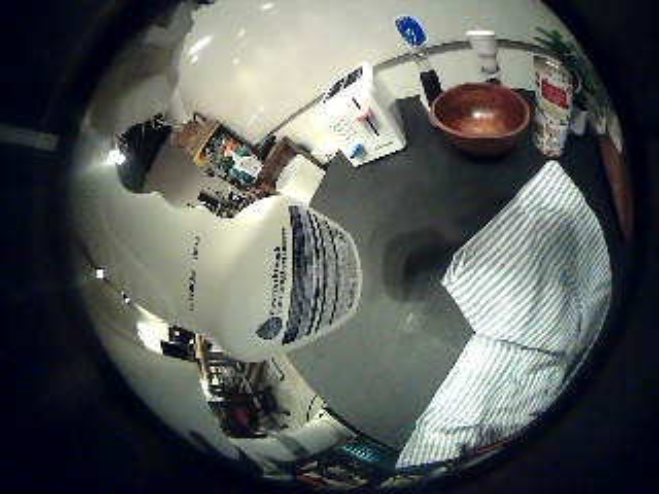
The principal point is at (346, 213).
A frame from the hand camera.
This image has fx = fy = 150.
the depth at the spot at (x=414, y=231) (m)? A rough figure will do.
~0.26 meters

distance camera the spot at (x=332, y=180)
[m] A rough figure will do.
~0.48 meters

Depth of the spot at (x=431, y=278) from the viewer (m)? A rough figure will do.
~0.21 meters

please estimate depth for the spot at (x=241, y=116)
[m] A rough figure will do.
~1.03 meters

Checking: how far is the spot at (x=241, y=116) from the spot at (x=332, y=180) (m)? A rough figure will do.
~1.27 meters

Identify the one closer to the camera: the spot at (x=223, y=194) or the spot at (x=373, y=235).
the spot at (x=373, y=235)

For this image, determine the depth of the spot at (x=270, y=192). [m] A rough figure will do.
~0.98 meters

